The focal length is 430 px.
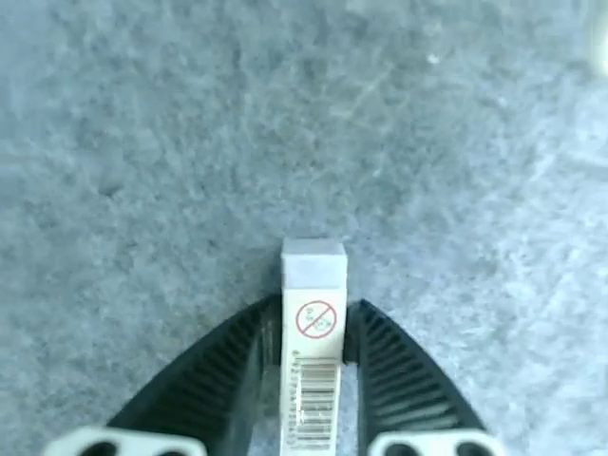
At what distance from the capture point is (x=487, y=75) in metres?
0.106

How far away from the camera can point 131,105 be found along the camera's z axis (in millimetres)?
107

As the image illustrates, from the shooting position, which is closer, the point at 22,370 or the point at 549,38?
the point at 549,38

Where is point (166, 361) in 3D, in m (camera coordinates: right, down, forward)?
(-0.043, 0.039, 0.126)

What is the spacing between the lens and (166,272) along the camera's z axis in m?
0.118

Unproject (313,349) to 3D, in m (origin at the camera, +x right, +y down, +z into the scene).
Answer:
(0.000, 0.031, 0.110)

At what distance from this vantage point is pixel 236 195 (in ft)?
0.371

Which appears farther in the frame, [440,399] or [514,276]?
[514,276]

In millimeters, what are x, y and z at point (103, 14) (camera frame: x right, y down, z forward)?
(-50, -51, 102)

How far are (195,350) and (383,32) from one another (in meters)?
0.088

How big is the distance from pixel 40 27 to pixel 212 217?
0.060 meters

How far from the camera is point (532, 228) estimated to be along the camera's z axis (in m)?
0.116

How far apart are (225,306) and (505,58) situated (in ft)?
0.320

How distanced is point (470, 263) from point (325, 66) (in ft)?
0.214

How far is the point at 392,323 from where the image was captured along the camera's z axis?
111 millimetres

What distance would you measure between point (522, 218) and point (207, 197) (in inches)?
3.32

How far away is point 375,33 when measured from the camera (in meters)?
0.104

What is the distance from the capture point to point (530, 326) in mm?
123

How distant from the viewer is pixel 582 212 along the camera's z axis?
0.115m

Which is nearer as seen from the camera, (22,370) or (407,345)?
(407,345)
